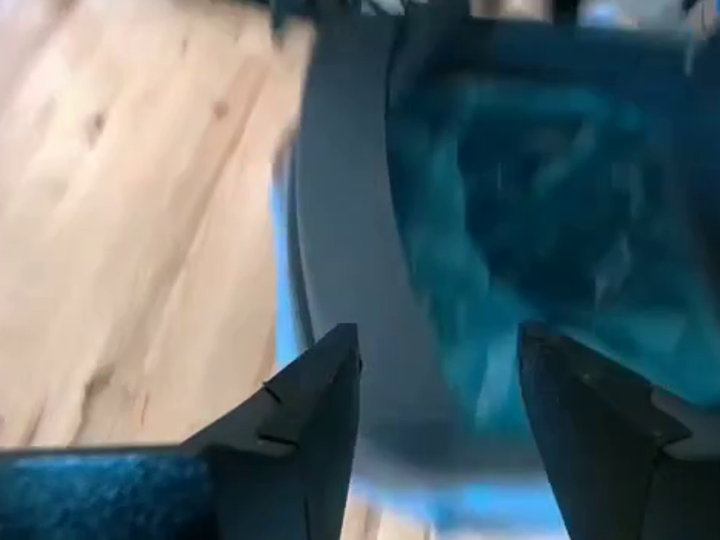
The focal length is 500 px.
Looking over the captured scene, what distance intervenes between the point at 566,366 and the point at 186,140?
50.4 cm

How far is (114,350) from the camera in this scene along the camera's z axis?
43.5 centimetres

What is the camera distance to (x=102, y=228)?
47.2 centimetres

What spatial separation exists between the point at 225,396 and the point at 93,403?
0.102 metres

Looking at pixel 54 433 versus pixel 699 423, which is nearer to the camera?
pixel 699 423

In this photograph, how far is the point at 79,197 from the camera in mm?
480

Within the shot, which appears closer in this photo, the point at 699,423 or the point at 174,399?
the point at 699,423

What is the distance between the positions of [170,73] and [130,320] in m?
0.271

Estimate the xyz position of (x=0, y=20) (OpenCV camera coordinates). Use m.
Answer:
(-0.369, -0.257, 0.538)

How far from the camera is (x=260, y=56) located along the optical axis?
1.856 ft

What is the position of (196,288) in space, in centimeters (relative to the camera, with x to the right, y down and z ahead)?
(-14.7, 1.7, 46.2)

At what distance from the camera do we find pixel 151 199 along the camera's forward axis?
1.604 feet

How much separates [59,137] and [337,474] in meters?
0.530

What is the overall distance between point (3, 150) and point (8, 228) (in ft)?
0.272

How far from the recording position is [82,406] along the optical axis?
41.6cm

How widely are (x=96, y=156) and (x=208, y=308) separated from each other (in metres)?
0.191

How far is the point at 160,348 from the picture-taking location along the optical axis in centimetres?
44.0

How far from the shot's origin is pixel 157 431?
41.6 centimetres

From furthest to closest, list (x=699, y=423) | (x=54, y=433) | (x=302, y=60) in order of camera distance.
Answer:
(x=302, y=60), (x=54, y=433), (x=699, y=423)

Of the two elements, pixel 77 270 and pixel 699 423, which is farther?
pixel 77 270

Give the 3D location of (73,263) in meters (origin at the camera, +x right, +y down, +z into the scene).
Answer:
(-0.252, -0.006, 0.458)

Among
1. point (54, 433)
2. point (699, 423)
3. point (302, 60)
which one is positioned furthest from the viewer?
point (302, 60)

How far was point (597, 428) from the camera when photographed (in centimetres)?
7.1
